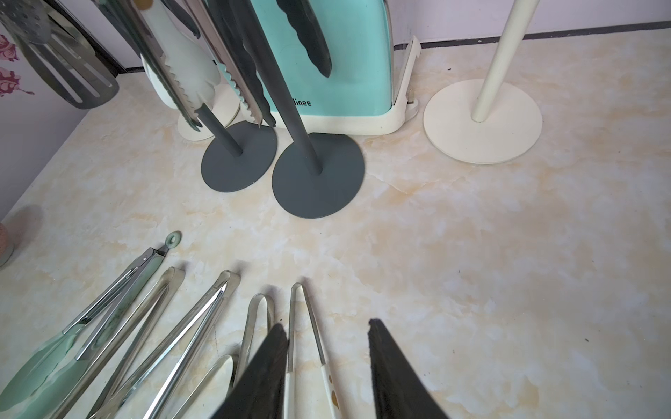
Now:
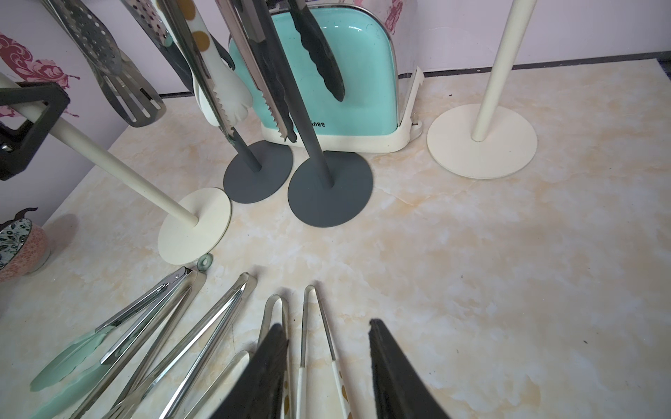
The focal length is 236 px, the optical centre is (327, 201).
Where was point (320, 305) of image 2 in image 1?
[308, 303]
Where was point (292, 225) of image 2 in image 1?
[277, 216]
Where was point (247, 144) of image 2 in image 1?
[225, 125]
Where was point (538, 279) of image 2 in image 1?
[540, 274]
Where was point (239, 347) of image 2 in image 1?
[223, 350]
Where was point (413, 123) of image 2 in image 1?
[409, 101]
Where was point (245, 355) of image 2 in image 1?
[229, 359]
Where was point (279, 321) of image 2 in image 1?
[264, 321]
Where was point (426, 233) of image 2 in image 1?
[422, 224]
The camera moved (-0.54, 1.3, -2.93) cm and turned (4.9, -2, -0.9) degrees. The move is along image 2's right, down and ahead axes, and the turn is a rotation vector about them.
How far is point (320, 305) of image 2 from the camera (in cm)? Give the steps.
Match in image 1: (308, 303)
Lens distortion: small, but non-square pixels can throw off triangulation
Depth by eye: about 28.4 cm
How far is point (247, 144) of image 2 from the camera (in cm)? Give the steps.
Match in image 1: (225, 125)
Lens distortion: small
With the camera's turn undone = (225, 125) rotated by (-4.9, 2, 0.9) degrees = (238, 146)
Parallax in x = 238 - 247 = -9 px, too small to triangulate
Depth by eye: about 49.3 cm
